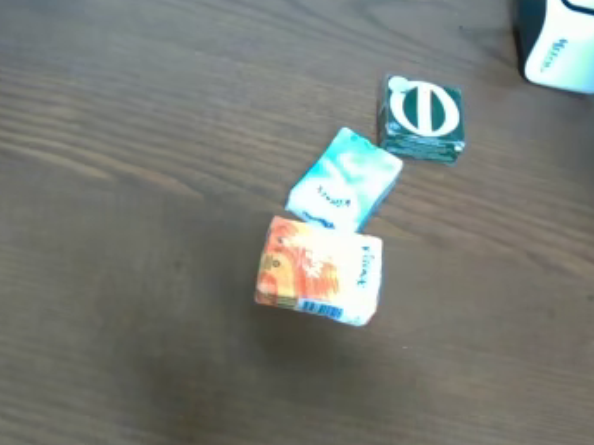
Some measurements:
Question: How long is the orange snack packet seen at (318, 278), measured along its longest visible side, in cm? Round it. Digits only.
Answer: 8

